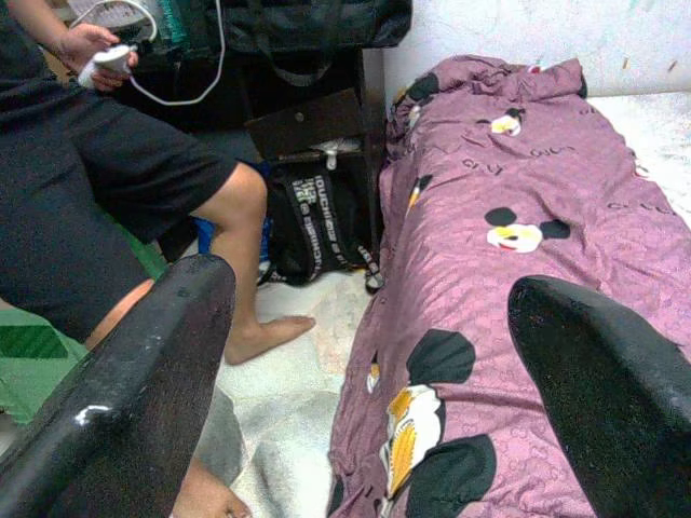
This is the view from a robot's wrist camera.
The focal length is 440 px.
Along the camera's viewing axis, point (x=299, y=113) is 107 cm out.
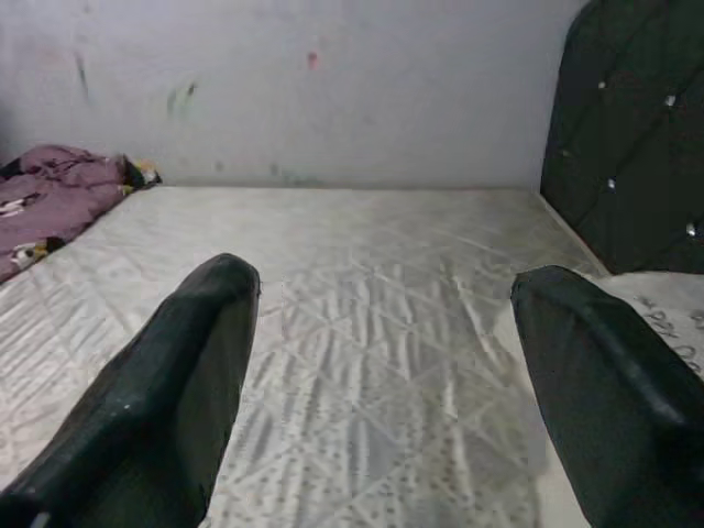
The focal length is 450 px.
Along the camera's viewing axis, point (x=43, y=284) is 97 cm out.
